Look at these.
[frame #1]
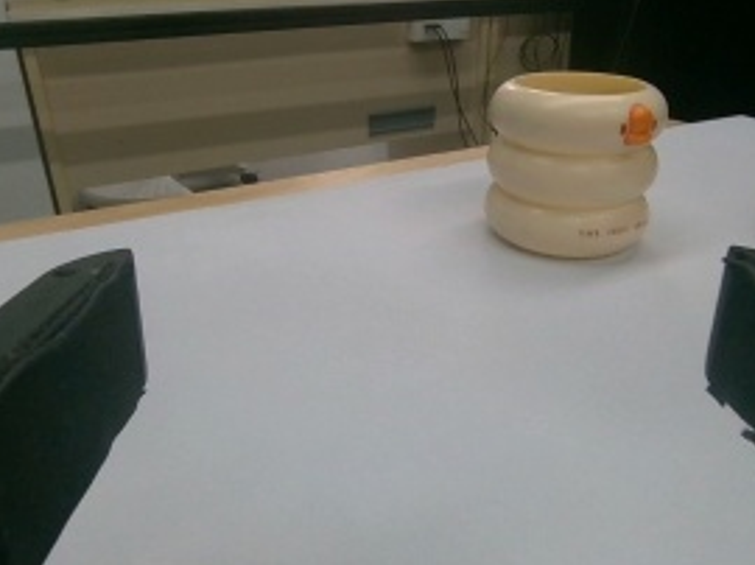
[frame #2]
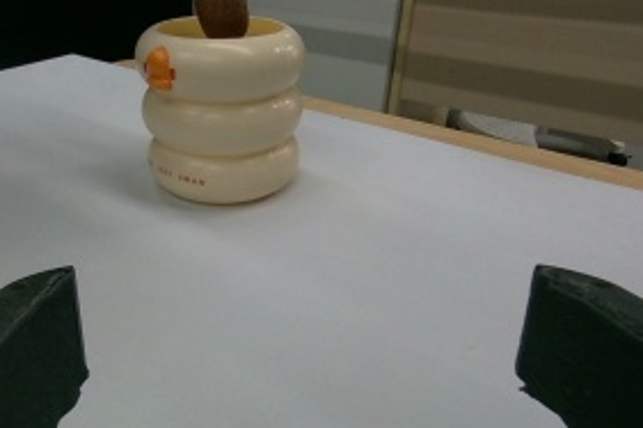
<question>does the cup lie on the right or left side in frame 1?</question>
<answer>right</answer>
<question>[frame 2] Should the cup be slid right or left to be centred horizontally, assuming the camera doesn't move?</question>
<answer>right</answer>
